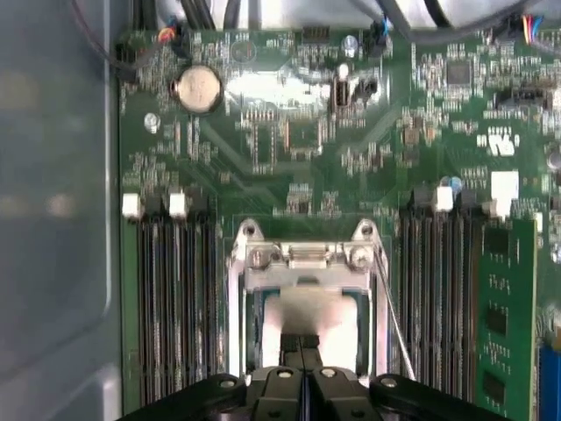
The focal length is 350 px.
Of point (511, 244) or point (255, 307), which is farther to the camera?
point (255, 307)

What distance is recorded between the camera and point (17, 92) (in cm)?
10.6

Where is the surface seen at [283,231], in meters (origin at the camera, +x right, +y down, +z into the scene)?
(0.002, 0.008, 0.166)

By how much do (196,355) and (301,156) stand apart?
0.108 metres

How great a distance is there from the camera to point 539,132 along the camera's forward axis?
0.537ft

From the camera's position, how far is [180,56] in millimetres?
163

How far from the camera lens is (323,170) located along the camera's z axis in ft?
0.543

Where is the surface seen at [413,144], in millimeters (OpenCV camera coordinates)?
(64, -33, 164)

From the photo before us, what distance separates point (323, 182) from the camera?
0.543 feet

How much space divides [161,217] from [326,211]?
7.6 cm

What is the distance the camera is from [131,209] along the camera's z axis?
0.491ft

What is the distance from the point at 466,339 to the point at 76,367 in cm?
17.0

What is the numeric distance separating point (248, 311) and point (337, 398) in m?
0.075

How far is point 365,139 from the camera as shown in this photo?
6.50 inches

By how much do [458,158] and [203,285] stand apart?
0.135 m

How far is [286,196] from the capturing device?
0.166 m

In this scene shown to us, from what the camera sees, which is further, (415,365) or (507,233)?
(415,365)

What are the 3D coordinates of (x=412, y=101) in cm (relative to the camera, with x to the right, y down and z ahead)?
(6.4, -5.4, 16.5)

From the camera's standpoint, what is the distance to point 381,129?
0.541 feet

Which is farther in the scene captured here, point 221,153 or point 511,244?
point 221,153

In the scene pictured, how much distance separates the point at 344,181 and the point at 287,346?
0.079 m
